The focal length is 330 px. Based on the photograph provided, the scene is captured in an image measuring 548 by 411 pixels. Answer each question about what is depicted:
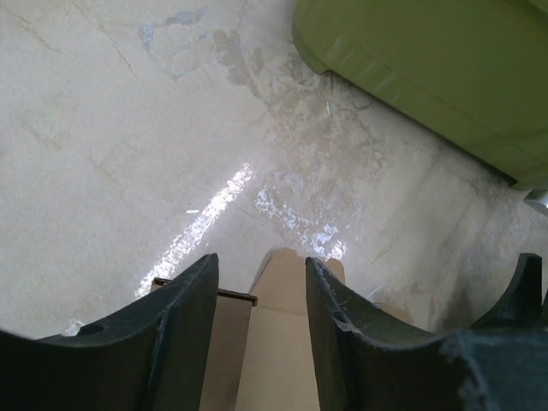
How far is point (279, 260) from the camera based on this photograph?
0.268 meters

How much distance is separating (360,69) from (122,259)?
243 mm

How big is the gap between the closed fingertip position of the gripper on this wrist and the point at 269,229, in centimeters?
12.3

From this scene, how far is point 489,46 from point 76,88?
29.7 centimetres

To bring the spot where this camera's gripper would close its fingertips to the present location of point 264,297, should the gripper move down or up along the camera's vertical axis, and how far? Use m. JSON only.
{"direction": "down", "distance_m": 0.044}

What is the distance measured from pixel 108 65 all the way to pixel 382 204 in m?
0.261

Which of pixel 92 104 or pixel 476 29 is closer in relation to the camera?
pixel 476 29

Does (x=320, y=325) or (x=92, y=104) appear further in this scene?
(x=92, y=104)

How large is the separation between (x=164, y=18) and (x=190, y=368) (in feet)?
0.978

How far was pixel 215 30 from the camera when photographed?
302 mm

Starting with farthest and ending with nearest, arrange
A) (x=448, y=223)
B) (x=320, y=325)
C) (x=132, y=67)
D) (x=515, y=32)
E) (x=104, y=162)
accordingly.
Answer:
(x=448, y=223) > (x=132, y=67) > (x=104, y=162) > (x=515, y=32) > (x=320, y=325)

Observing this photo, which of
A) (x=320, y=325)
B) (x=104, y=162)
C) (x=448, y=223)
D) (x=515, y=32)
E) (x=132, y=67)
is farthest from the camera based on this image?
(x=448, y=223)

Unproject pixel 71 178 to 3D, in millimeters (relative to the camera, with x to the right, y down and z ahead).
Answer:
(-150, -21, 238)

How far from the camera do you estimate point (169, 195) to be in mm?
255

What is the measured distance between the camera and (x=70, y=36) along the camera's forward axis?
264 mm

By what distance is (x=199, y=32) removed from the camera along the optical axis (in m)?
0.297

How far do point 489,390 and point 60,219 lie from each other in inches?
10.39

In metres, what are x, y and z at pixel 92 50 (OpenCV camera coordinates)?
(-0.151, -0.127, 0.265)

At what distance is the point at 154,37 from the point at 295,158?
0.525 feet

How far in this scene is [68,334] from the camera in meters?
0.215

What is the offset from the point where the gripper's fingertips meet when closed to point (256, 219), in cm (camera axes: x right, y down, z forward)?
(-1.0, -1.5, 12.2)

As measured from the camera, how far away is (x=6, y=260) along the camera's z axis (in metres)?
0.216

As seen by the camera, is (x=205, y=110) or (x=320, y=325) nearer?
(x=320, y=325)

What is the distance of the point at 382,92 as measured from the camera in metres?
0.301

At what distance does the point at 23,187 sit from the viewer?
0.229 metres

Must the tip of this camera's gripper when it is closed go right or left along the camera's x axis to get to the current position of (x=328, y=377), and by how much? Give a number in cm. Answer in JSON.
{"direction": "right", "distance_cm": 2.1}

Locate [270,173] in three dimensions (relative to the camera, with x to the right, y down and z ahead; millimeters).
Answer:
(-8, -30, 283)
